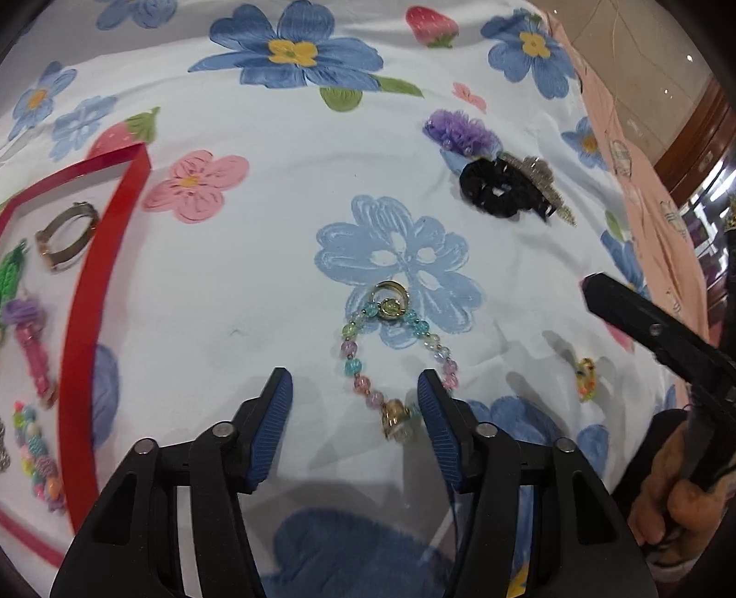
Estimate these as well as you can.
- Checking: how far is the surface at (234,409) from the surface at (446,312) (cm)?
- About 12.6 cm.
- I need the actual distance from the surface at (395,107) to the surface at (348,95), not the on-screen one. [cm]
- I get 5.9 cm.
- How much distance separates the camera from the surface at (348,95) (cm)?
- The depth is 25.8 cm.
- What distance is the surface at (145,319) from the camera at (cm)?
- The camera is 11.5 cm from the surface at (145,319).
